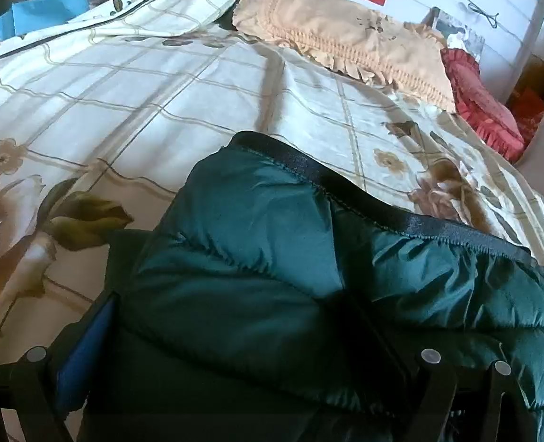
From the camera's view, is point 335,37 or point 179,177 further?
point 335,37

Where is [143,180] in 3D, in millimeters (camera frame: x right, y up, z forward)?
(-93, 30, 195)

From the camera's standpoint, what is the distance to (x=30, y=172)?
0.173m

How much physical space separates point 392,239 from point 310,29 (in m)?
0.708

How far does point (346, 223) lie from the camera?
112mm

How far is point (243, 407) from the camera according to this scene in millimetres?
73

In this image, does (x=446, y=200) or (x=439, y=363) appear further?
(x=446, y=200)

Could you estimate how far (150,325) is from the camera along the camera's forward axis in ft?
0.277

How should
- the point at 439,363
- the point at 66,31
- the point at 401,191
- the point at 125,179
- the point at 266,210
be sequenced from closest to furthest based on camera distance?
the point at 439,363
the point at 266,210
the point at 125,179
the point at 401,191
the point at 66,31

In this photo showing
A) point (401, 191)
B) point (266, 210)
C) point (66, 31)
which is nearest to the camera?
point (266, 210)

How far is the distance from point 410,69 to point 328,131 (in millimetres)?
549

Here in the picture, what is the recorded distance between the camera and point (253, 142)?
11.8 centimetres

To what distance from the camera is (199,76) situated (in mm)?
325

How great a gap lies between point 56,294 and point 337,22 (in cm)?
80.7

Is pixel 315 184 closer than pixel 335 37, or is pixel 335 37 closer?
pixel 315 184

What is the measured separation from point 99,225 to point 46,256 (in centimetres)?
4.1

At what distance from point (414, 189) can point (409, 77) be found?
0.542 metres

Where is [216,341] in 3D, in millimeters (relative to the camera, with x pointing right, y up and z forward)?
(-16, -37, 84)

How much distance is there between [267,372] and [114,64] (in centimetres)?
40.8

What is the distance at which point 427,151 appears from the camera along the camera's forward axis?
0.334 metres

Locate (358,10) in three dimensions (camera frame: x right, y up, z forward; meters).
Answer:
(0.278, 0.608, 0.662)

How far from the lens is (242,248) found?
10.1 centimetres

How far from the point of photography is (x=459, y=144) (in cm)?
44.0
